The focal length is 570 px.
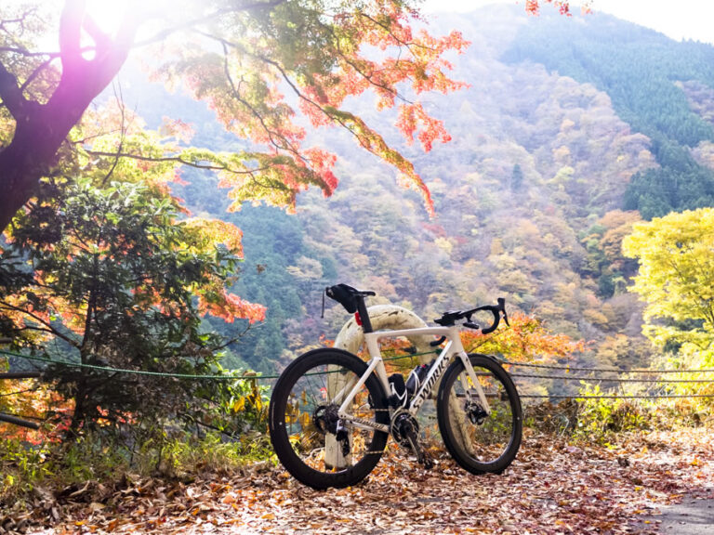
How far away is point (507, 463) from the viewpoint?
13.5ft

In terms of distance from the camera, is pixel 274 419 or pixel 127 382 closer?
pixel 274 419

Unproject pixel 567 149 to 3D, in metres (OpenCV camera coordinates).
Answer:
(17.43, -9.82, 45.95)

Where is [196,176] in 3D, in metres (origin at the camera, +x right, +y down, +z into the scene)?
(-8.80, -5.06, 32.28)

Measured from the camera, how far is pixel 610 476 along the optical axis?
4.19 metres

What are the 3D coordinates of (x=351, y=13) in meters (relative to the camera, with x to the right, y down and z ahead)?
(-0.05, -2.87, 6.46)

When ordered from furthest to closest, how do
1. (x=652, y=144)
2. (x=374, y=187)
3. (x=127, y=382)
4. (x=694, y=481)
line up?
(x=652, y=144) > (x=374, y=187) > (x=127, y=382) > (x=694, y=481)

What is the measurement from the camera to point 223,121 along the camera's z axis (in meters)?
7.43

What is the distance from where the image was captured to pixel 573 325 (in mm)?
27640

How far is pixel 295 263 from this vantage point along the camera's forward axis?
93.5 feet

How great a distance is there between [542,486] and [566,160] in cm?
4535

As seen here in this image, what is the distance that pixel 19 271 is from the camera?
5.21 metres

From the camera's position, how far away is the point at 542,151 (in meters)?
46.9

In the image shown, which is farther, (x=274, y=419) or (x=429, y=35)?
(x=429, y=35)

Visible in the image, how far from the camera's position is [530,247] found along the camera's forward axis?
34356 mm

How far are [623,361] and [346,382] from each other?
27.2 metres

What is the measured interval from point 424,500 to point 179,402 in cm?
255

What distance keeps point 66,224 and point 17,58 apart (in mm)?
3195

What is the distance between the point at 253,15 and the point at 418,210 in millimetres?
30915

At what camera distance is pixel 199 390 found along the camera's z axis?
556cm

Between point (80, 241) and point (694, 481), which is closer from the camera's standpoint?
point (694, 481)

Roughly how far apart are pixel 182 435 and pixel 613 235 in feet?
112

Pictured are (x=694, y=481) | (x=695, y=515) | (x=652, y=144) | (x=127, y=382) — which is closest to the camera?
(x=695, y=515)
